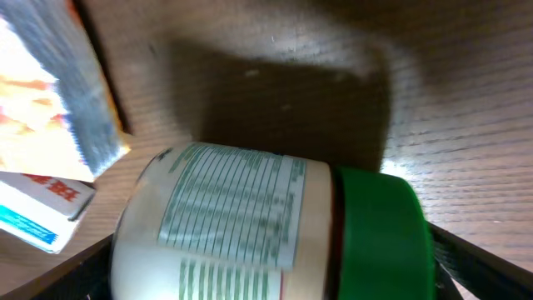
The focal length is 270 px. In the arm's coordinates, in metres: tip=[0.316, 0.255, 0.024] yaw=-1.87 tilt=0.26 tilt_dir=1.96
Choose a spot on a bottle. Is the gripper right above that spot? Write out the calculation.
Bottle: at (233, 225)
Where the gripper would land: (281, 179)
Error right in the picture ≈ -0.005 m
Error up in the picture ≈ 0.026 m (measured in the arm's xy plane; from this camera angle, the point appears below the landing spot)
Picture right, in the arm's axes = (cos(yaw), sin(yaw)) = (cos(-1.87), sin(-1.87)) = (-0.295, -0.956)
Picture up, in the arm's axes = (-sin(yaw), cos(yaw)) = (0.956, -0.295)
Move = error right × picture right + error up × picture up = -0.005 × (-0.295, -0.956) + 0.026 × (0.956, -0.295) = (0.026, -0.003) m
Target = tip + move = (0.316, 0.255) + (0.026, -0.003) = (0.342, 0.252) m
Distance to move = √(0.026² + (-0.003)²) = 0.026 m
Lined up (within 0.02 m)? 0.026 ≥ 0.02, so no
